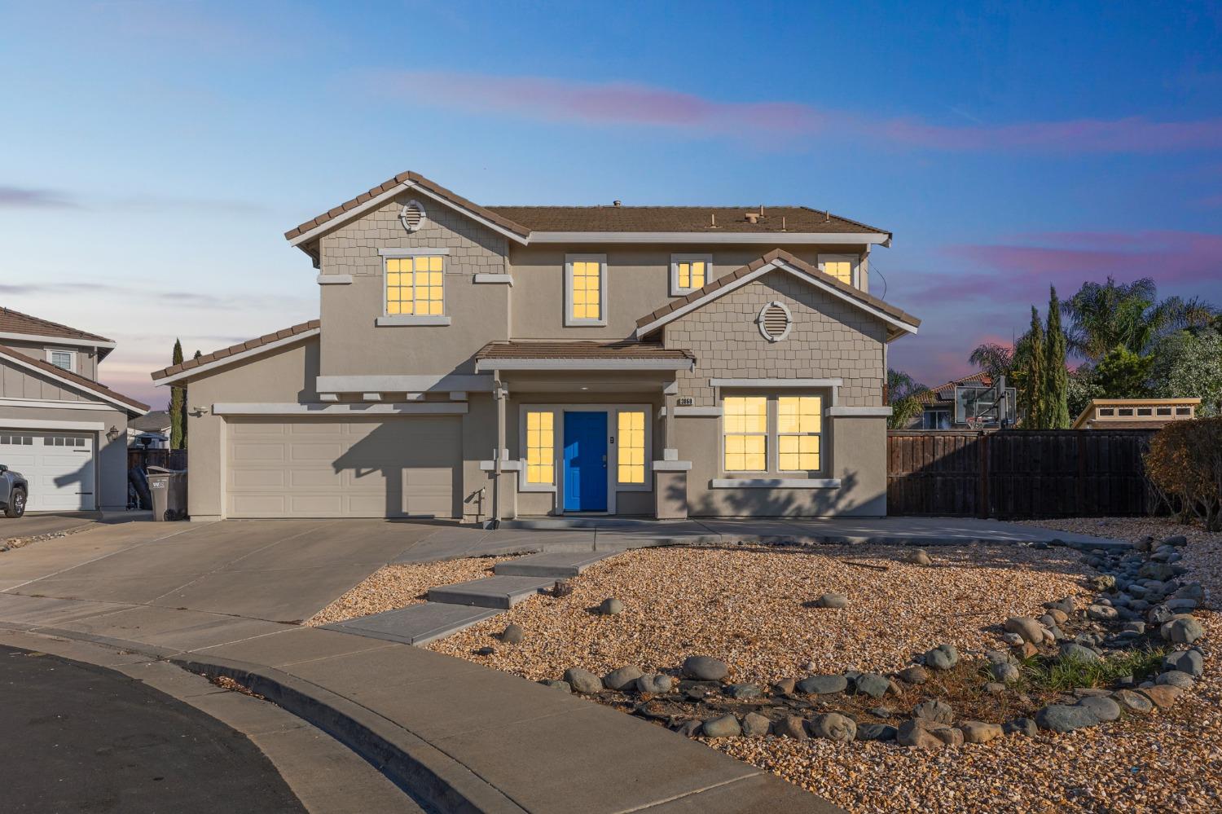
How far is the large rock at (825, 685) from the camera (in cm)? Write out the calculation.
Endpoints: (797, 685), (847, 683)
True size ≈ 38.8 cm
Size in the image = √((847 − 797)² + (685 − 683)²) = 50 px
Focal length ≈ 970 px
Depth = focal length × true size / size in the image = 970 × 38.8 / 50 = 752.7 cm
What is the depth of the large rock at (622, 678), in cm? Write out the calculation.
Endpoints: (604, 686), (642, 671)
True size ≈ 32.5 cm
Size in the image = √((642 − 604)² + (686 − 671)²) = 41 px
Depth = focal length × true size / size in the image = 970 × 32.5 / 41 = 768.9 cm
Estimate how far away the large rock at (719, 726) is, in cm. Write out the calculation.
Endpoints: (702, 729), (740, 724)
True size ≈ 24.9 cm
Size in the image = √((740 − 702)² + (729 − 724)²) = 38 px
Depth = focal length × true size / size in the image = 970 × 24.9 / 38 = 635.6 cm
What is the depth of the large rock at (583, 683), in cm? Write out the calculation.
Endpoints: (564, 673), (603, 689)
True size ≈ 33.4 cm
Size in the image = √((603 − 564)² + (689 − 673)²) = 42 px
Depth = focal length × true size / size in the image = 970 × 33.4 / 42 = 771.4 cm
